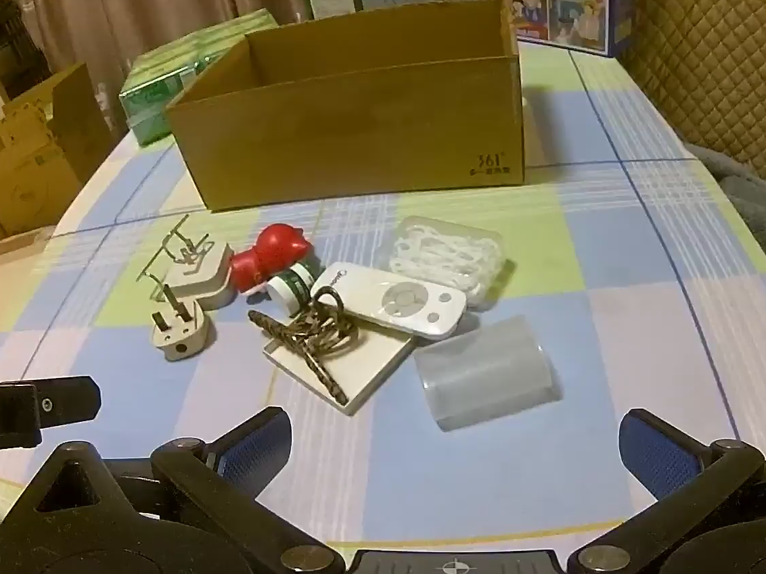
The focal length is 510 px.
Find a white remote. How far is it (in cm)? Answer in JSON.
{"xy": [405, 303], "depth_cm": 33.8}
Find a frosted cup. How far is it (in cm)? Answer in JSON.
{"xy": [495, 371], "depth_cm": 29.5}
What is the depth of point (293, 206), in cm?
48.3
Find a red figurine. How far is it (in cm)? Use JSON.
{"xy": [281, 246], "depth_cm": 38.1}
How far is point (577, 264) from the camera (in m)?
0.384
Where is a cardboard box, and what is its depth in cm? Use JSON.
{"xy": [397, 99], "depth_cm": 40.1}
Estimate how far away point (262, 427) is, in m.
0.108
